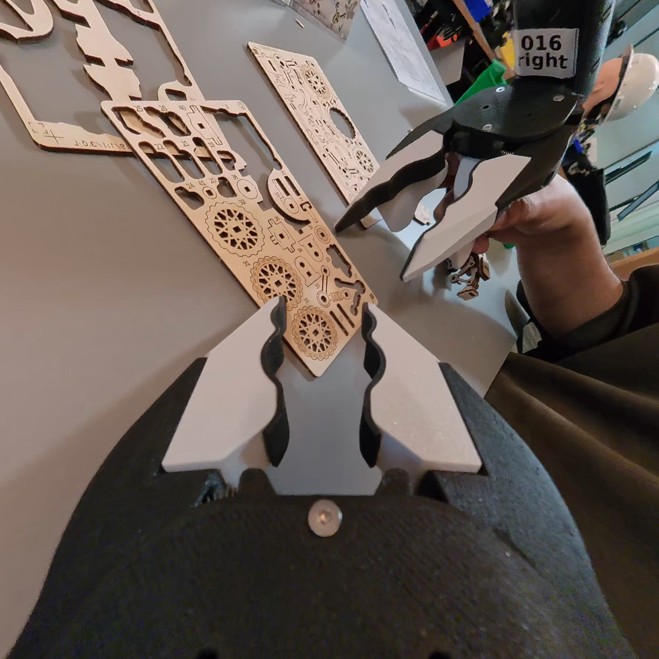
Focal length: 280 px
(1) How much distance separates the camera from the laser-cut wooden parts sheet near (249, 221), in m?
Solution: approximately 0.160 metres
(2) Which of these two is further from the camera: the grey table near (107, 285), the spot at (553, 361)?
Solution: the spot at (553, 361)
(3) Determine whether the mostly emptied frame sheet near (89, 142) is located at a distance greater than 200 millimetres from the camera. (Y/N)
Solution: N
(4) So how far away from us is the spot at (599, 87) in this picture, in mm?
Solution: approximately 1200 millimetres
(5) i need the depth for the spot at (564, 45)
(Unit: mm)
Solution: approximately 159 millimetres
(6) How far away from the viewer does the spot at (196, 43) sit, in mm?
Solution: approximately 181 millimetres
